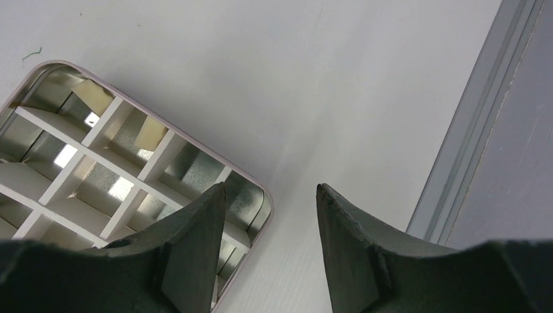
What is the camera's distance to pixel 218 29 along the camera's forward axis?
0.25m

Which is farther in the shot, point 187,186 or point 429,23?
point 429,23

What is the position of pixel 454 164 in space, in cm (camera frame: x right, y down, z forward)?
(20.1, 0.9, 32.6)

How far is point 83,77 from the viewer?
20.8 cm

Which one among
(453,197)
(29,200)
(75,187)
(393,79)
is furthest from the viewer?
(453,197)

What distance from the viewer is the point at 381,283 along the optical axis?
0.06m

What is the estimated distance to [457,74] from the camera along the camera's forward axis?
0.991 ft

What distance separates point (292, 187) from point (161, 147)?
0.12 meters

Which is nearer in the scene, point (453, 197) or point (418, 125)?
point (418, 125)

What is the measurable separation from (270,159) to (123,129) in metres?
0.13

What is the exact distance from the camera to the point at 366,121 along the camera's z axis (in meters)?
0.28

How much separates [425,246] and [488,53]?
35.7cm

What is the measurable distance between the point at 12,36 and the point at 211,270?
251 millimetres

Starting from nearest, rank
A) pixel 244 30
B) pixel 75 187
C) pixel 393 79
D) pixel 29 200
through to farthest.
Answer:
1. pixel 29 200
2. pixel 75 187
3. pixel 244 30
4. pixel 393 79

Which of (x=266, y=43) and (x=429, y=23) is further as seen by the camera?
(x=429, y=23)

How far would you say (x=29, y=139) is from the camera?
0.705 ft

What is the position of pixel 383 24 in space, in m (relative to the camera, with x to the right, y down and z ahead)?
(0.106, -0.130, 0.284)

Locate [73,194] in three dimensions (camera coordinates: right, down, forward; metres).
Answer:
(-0.160, 0.030, 0.224)

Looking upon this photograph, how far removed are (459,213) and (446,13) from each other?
0.23 meters

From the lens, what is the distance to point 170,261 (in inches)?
2.75

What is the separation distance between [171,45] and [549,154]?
0.38 metres

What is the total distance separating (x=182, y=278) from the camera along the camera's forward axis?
0.08m

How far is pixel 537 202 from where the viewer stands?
0.924 feet
